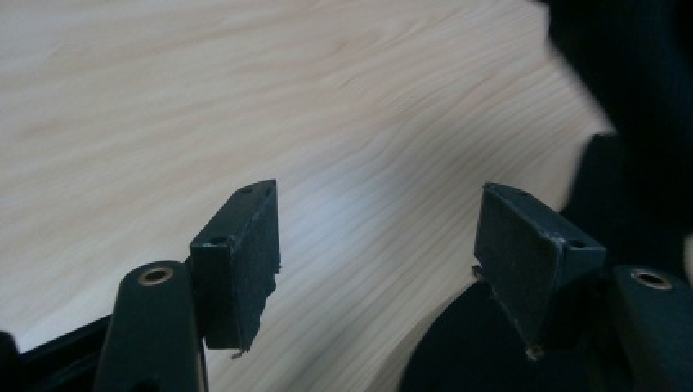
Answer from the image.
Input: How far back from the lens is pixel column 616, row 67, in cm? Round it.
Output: About 10 cm.
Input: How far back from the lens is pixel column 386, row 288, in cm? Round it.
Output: About 16 cm.
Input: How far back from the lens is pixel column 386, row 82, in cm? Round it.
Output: About 26 cm.
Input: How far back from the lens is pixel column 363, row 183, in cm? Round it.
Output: About 19 cm.
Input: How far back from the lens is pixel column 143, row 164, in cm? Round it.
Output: About 17 cm.
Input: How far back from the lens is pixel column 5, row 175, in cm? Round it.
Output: About 15 cm.
